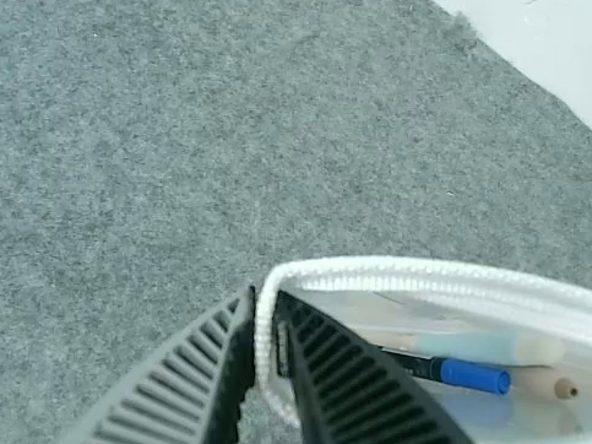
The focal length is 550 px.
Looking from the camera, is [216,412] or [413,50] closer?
[216,412]

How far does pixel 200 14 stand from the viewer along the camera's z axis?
1.293 ft

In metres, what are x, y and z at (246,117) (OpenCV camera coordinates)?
(-0.032, -0.068, 0.365)

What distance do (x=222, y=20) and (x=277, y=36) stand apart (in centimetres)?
3.9

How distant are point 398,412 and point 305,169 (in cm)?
27.5

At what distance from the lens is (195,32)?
1.267ft

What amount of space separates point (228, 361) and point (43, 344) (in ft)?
0.698

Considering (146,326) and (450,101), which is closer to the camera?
(146,326)

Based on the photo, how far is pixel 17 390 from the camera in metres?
0.273

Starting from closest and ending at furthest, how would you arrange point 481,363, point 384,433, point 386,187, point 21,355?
point 384,433
point 481,363
point 21,355
point 386,187

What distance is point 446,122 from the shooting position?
1.295 ft

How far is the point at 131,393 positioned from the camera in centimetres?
9.6

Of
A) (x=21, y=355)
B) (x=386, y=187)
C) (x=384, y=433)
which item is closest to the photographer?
(x=384, y=433)

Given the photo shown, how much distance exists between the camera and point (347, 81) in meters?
0.393

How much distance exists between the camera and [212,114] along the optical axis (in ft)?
1.184

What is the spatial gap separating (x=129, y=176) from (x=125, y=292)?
0.236 ft

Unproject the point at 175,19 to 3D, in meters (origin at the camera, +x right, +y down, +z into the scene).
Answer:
(-0.081, -0.138, 0.388)

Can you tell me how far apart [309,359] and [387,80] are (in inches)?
12.82

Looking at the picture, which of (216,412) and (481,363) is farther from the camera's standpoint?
(481,363)

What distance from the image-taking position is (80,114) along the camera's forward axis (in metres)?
0.343

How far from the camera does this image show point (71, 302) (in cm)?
29.5

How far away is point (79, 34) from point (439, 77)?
24.9 cm

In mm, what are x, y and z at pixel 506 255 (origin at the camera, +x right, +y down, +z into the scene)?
(138, 22, 356)
